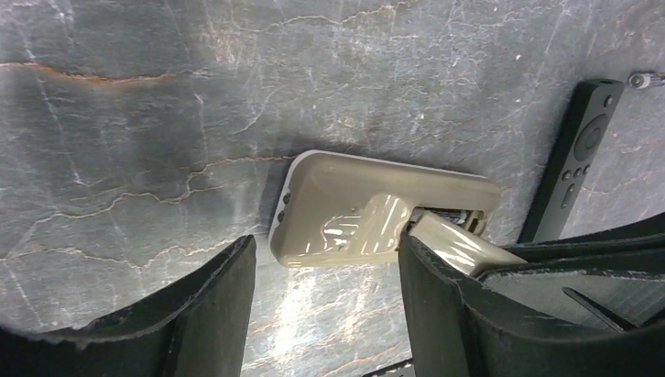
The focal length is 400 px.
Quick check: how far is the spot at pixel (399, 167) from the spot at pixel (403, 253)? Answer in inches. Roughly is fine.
About 2 in.
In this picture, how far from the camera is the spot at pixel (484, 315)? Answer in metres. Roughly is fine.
It's roughly 0.08 m from the lens.
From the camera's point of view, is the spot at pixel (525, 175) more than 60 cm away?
No.
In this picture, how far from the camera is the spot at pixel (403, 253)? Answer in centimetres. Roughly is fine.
14 cm or so.
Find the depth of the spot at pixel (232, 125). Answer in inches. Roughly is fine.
It's 5 in away.
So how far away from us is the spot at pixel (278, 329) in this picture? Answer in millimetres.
I'd estimate 200 mm.
